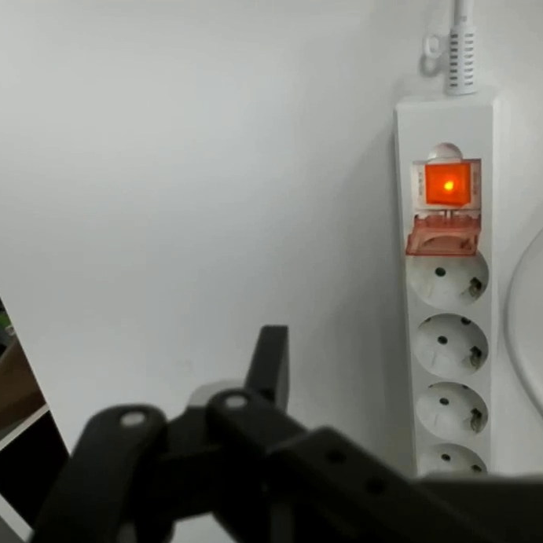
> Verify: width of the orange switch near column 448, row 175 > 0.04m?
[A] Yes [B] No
[B] No
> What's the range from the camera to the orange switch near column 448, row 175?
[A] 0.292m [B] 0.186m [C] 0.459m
[A] 0.292m
